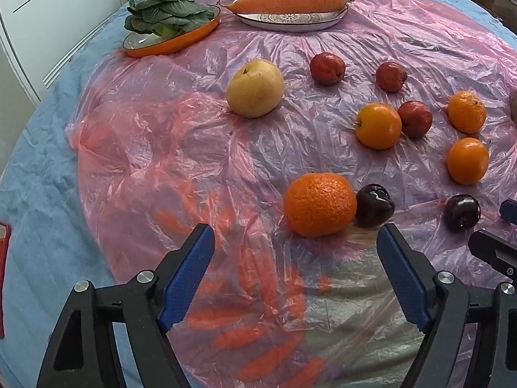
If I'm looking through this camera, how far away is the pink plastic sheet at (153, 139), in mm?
Depth: 175 millimeters.
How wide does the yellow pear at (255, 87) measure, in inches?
Probably around 2.1 inches.
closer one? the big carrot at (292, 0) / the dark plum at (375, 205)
Looks like the dark plum.
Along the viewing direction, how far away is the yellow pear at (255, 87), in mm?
It's about 188 millimeters away.
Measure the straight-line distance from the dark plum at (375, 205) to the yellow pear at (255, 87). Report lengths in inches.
Approximately 5.0 inches.
